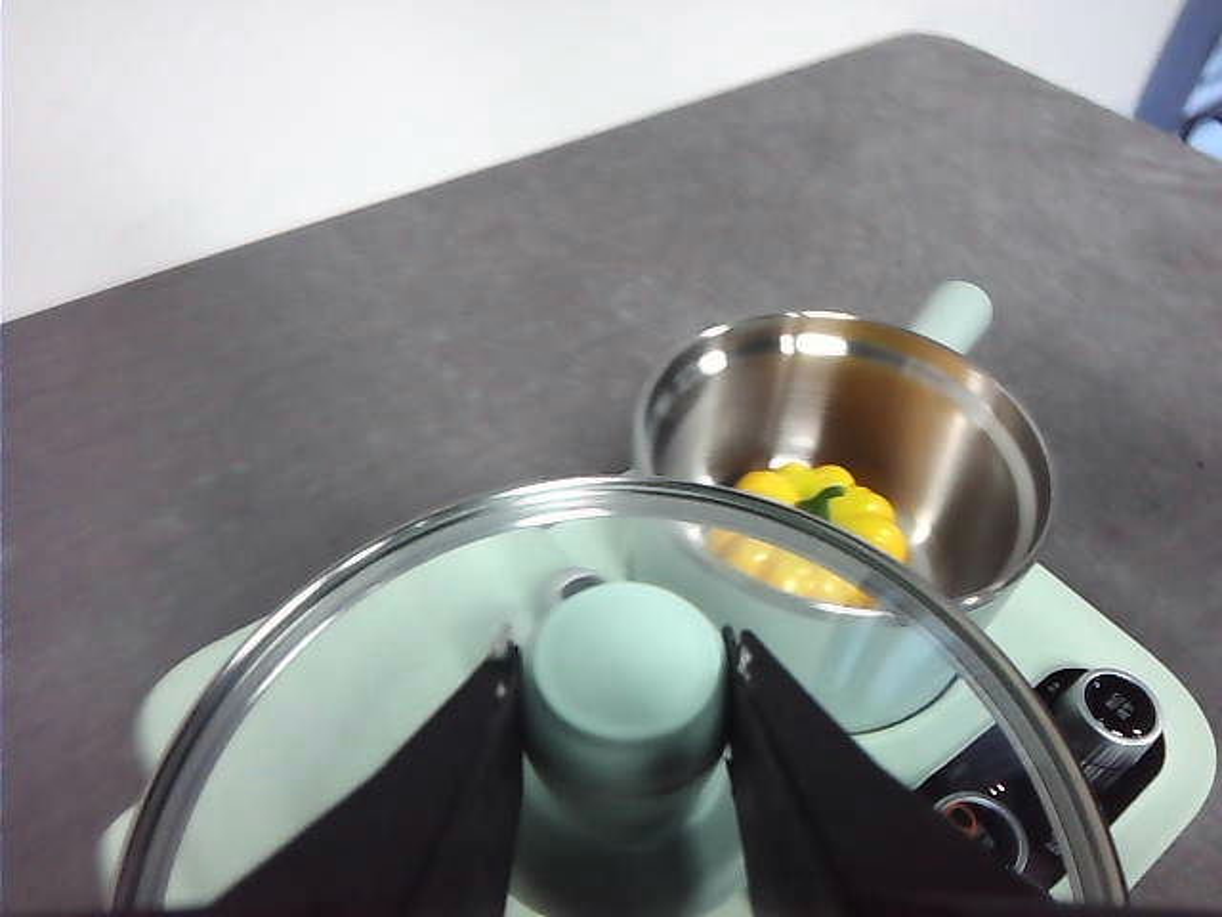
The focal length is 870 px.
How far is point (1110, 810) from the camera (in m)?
0.327
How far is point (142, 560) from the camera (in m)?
0.450
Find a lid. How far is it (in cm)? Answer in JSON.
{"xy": [545, 686], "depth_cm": 11.1}
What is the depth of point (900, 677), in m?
0.316
